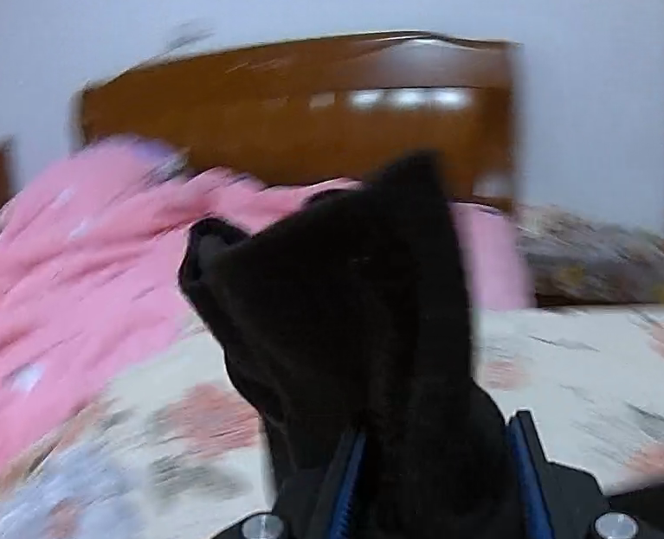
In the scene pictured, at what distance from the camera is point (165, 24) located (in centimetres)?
197.2

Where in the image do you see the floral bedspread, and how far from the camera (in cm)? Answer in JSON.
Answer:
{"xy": [619, 368], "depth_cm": 43.7}

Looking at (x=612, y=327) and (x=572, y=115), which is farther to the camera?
(x=572, y=115)

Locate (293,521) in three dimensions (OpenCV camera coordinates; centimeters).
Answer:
(-0.8, 4.3, 8.4)

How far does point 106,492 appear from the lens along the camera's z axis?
0.35 metres

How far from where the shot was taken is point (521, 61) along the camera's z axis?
64.66 inches

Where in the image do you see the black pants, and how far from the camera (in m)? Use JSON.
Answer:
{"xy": [359, 316], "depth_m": 0.102}

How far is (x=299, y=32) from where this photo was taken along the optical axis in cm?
183.2

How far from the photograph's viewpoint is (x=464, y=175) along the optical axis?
167.3cm

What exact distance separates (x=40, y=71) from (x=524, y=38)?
2.21 metres

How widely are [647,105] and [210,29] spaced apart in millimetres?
1660

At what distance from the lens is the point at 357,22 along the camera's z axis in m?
1.76

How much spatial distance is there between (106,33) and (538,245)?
2.00 m

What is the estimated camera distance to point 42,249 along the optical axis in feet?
3.77

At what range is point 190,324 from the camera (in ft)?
2.38

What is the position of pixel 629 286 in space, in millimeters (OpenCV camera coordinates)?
(884, 45, 1406)

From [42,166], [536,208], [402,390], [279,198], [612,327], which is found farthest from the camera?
[42,166]

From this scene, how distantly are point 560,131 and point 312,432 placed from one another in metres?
1.82

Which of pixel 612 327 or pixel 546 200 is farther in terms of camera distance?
pixel 546 200
